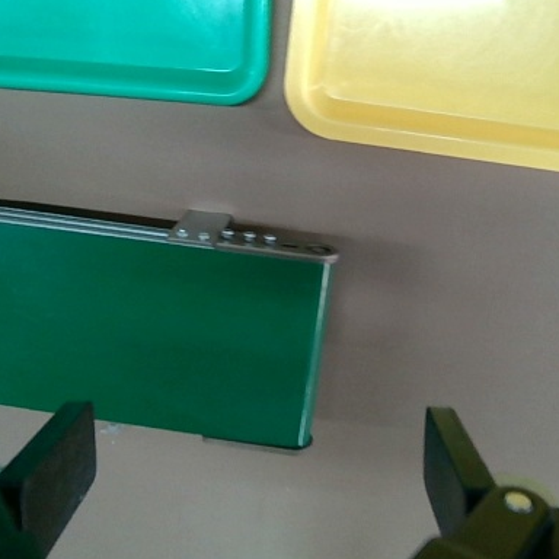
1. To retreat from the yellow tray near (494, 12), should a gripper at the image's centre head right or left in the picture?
Left.
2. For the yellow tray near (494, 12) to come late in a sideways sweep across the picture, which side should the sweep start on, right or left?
Left.
